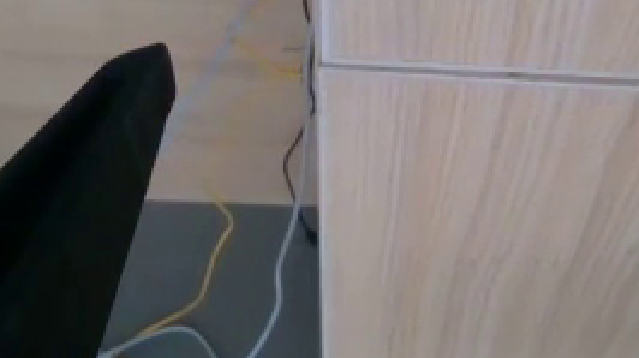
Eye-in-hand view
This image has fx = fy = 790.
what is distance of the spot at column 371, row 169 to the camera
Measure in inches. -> ~17.5 inches
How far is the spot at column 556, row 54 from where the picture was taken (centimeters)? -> ~36.5 centimeters
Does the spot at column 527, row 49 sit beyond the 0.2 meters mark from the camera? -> yes
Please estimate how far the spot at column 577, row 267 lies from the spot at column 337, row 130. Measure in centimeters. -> ~20.9 centimeters
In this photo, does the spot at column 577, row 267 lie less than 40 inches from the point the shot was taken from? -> yes
